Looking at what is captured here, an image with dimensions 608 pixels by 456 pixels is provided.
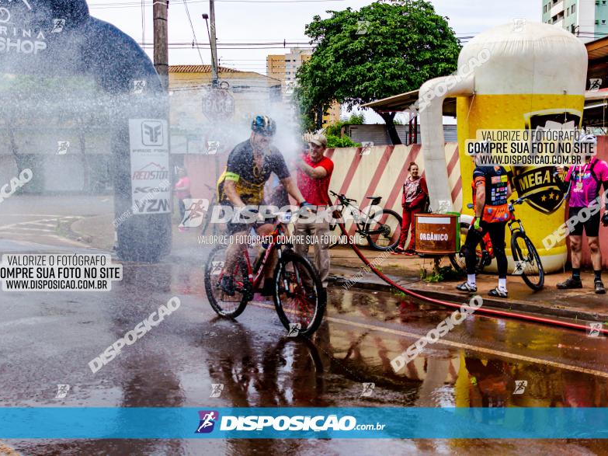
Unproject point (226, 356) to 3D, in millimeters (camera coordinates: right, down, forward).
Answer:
(-709, 1176, 6041)

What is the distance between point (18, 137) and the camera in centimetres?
4629

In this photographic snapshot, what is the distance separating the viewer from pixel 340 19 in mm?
39838

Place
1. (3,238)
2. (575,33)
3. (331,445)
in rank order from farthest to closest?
1. (575,33)
2. (3,238)
3. (331,445)

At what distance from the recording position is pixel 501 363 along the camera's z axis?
5.87m

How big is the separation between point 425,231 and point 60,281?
208 inches

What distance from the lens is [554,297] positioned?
27.6 feet

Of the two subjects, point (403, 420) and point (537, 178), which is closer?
point (403, 420)

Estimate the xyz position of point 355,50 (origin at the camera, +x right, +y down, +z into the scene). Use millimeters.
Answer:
(2913, -10120, 37822)

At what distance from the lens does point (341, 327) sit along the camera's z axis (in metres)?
7.25

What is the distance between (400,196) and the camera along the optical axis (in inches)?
534

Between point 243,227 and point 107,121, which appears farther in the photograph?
point 107,121

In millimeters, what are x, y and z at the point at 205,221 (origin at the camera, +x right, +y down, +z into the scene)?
(-2609, -185, 17494)

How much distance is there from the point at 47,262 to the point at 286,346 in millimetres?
6270

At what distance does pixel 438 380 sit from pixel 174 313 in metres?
3.58

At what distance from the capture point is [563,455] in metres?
3.96

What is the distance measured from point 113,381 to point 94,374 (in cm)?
26

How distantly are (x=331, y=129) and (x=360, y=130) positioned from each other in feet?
6.47

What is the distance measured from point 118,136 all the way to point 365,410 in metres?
8.93

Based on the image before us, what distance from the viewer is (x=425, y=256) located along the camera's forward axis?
32.0 ft

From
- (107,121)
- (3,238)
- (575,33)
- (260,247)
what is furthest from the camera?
(575,33)

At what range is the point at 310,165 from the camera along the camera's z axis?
8434mm

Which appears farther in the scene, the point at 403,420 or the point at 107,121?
the point at 107,121
